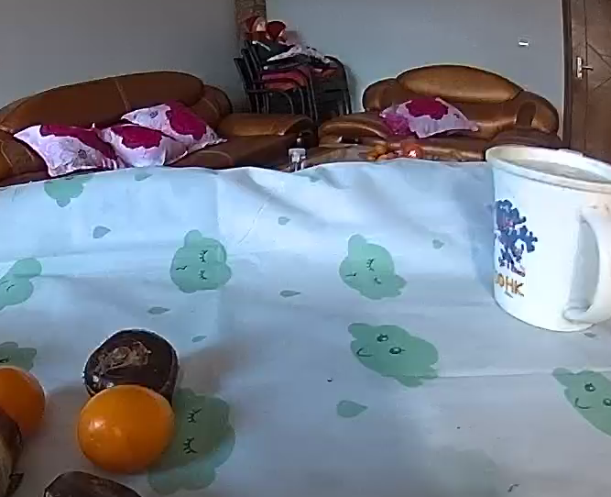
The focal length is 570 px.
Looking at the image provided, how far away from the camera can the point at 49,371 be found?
0.899 feet

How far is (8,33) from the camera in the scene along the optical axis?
2671 mm

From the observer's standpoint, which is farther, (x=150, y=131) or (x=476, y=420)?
(x=150, y=131)

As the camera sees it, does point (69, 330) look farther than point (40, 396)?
Yes

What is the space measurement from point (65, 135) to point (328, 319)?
244.8 centimetres

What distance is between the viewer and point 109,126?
9.603ft

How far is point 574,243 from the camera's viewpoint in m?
0.298

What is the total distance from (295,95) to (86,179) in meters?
3.762

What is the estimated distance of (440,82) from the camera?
3701 mm

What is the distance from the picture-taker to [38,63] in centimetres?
287.6

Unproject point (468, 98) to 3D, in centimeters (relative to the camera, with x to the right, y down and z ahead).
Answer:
(111.0, -102.9, 358.9)

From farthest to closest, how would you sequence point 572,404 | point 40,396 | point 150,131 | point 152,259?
point 150,131 > point 152,259 > point 572,404 > point 40,396

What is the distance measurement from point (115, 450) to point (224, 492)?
0.045m

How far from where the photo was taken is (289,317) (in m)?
0.331

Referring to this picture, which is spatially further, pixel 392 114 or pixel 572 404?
pixel 392 114

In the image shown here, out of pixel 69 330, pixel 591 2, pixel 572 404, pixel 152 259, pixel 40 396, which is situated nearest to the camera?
pixel 40 396

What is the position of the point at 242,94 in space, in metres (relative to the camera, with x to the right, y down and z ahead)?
(-0.467, -1.272, 4.505)

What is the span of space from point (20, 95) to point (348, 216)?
2975mm

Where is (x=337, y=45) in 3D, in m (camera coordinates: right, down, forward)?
(0.314, -1.633, 4.326)

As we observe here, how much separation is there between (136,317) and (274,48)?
4.158 meters

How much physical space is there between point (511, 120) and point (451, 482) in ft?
11.868

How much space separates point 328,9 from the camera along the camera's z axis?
4263mm

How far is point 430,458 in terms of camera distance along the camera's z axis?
214 millimetres
